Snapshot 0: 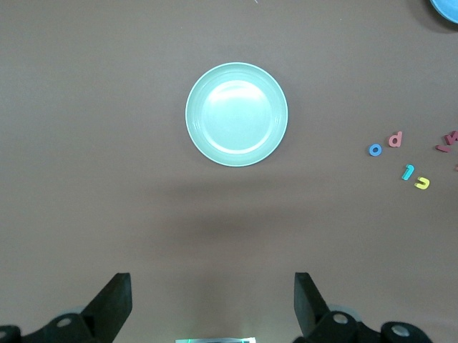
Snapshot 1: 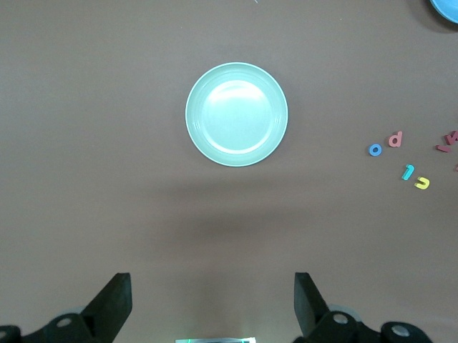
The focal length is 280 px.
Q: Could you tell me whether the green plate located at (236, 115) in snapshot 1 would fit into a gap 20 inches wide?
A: Yes
